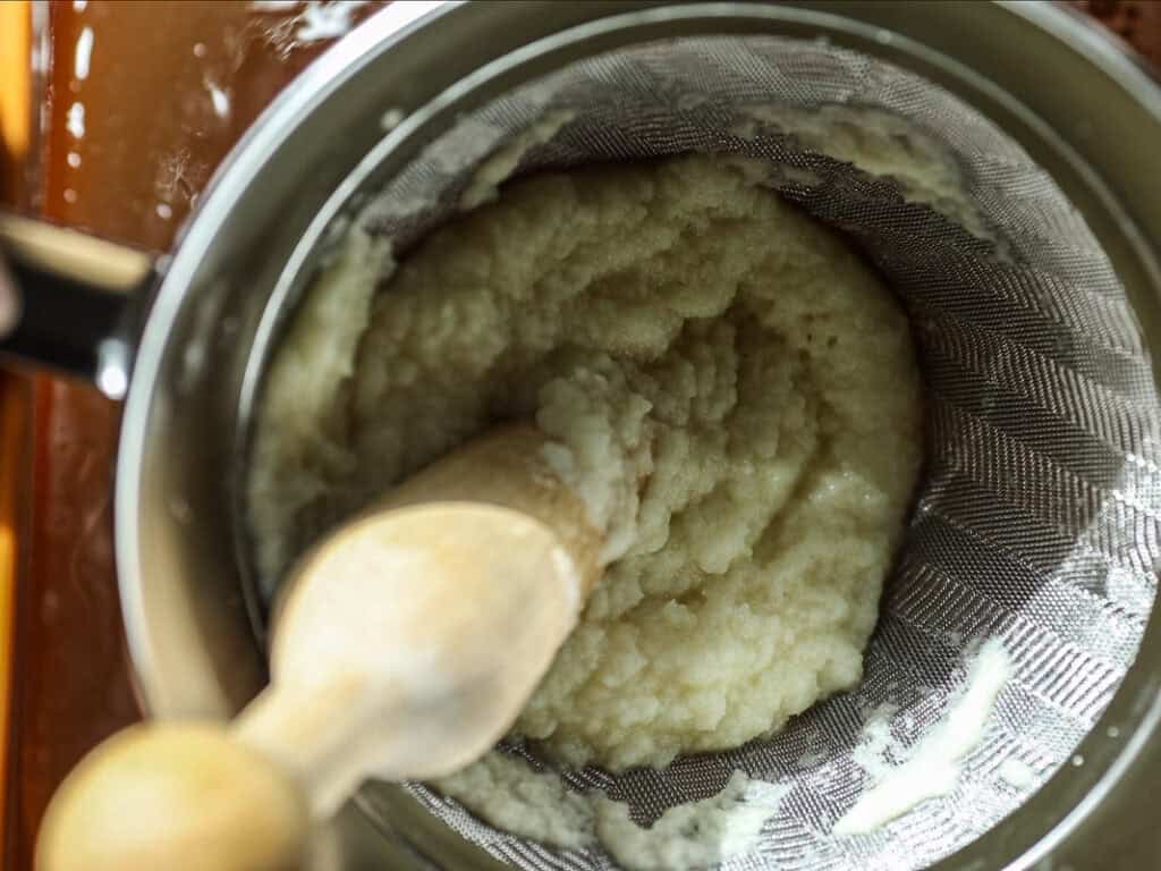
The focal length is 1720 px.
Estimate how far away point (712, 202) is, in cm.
32.8
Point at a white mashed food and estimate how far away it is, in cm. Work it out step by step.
Location: (644, 426)
Edge pixels: (329, 273), (886, 571)
Apparent size = √((886 - 329)² + (571 - 273)²) = 632 px
Physical size ≈ 12.0 cm
Depth = focal length · physical size / apparent size = 1720 · 12.0 / 632 = 32.7 cm
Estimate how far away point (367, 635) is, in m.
0.238
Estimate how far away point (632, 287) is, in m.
0.322
